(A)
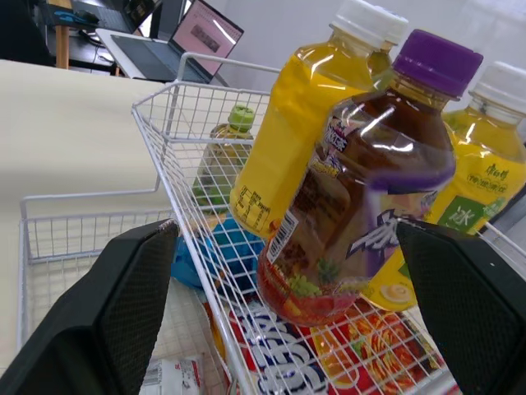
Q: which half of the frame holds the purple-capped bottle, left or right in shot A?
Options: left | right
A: right
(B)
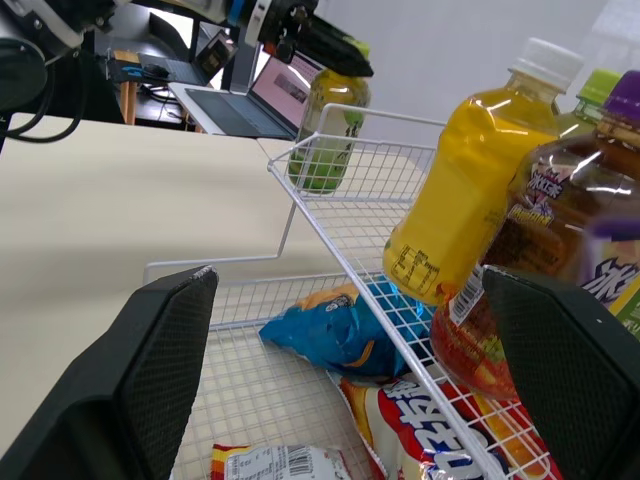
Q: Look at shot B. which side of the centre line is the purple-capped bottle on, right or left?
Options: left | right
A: right
